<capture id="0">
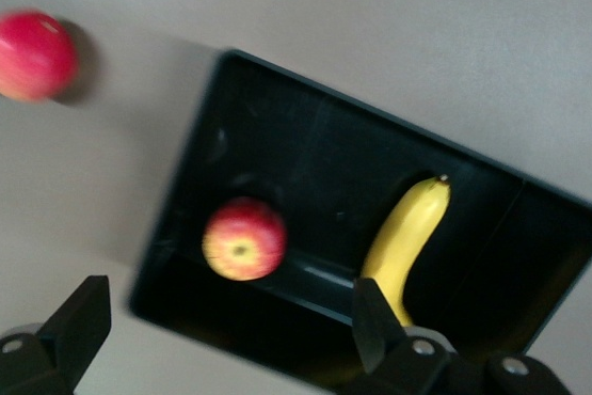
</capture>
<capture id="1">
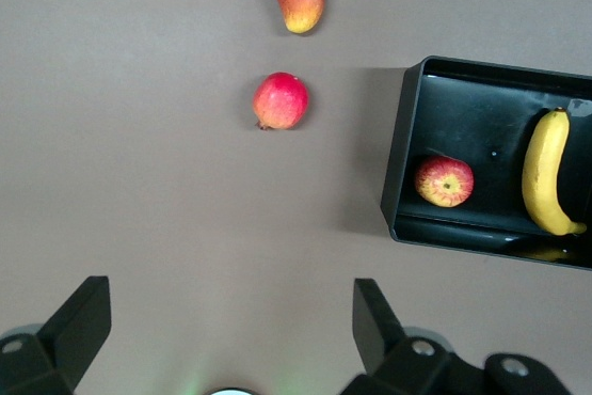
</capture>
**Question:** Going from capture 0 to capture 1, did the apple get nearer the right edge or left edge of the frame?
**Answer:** Right edge

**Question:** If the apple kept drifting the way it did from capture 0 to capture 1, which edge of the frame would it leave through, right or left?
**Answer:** Right

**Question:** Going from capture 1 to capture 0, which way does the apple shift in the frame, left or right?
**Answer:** Left

